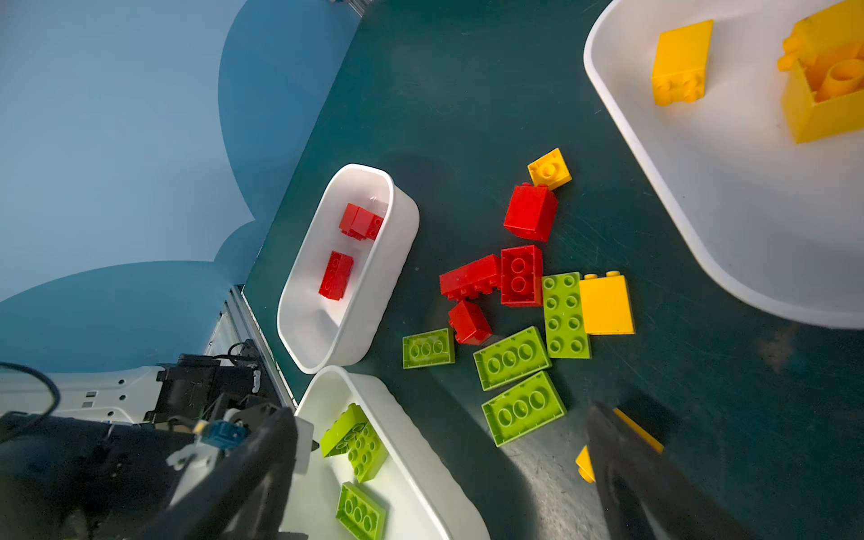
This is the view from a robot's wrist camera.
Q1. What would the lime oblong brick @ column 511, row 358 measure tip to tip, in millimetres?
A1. 64 millimetres

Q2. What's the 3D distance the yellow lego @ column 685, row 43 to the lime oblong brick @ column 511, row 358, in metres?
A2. 0.264 metres

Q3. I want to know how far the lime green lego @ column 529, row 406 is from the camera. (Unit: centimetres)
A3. 24.6 centimetres

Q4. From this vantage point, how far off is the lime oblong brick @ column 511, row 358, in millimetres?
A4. 267 millimetres

